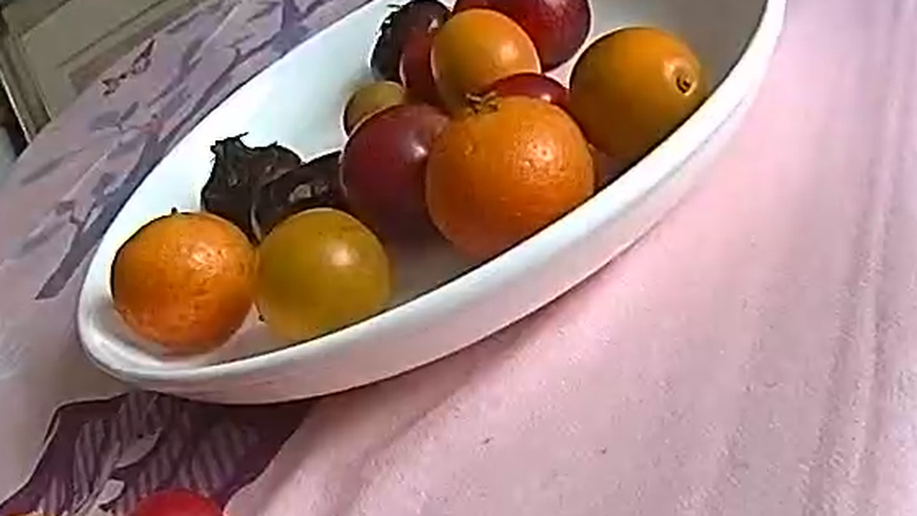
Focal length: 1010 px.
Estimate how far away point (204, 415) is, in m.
0.312
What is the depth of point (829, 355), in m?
0.197
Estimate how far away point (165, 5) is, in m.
1.419
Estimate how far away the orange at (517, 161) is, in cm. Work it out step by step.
Real span ≈ 4.5 cm
Edge pixels: (429, 213), (577, 127)
Apparent span = √((577 − 429)² + (213 − 127)²) = 171 px
Distance from the camera = focal length × real span ÷ apparent span = 1010 × 4.5 ÷ 171 = 26.6 cm
